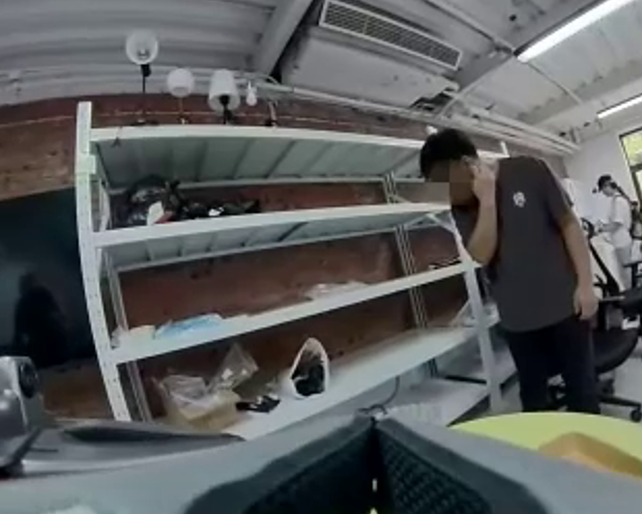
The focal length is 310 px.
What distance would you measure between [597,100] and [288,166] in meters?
4.673

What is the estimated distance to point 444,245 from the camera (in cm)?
281.0

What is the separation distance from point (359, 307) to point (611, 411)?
71.43 inches

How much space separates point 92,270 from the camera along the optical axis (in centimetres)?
104.5

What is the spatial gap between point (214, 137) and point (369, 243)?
4.734 feet

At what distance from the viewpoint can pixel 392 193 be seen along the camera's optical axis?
2.528 metres

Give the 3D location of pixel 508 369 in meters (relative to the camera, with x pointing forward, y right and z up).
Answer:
(2.018, 1.395, -0.861)

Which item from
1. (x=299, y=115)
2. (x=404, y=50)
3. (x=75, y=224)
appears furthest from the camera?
(x=299, y=115)

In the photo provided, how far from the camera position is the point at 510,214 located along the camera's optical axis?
108.5cm

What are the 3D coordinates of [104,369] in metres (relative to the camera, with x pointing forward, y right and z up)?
(0.997, -0.782, -0.393)

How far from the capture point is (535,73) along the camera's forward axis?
112.33 inches

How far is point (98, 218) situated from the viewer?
162.1 cm

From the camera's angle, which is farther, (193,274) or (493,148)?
(493,148)

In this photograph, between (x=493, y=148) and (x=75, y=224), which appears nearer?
(x=75, y=224)

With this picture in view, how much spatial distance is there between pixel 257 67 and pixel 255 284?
1558 mm

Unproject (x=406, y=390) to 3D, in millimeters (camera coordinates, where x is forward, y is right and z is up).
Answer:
(2197, 634, -1020)

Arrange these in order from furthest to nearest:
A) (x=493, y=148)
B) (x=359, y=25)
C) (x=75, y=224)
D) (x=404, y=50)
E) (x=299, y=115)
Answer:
(x=493, y=148)
(x=299, y=115)
(x=404, y=50)
(x=359, y=25)
(x=75, y=224)

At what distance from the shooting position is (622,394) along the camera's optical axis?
1.327 m

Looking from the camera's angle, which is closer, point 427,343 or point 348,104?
point 427,343

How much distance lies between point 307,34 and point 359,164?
0.937 meters

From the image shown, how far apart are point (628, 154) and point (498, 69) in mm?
4150

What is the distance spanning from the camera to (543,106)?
12.080ft

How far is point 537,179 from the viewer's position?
1.034 metres
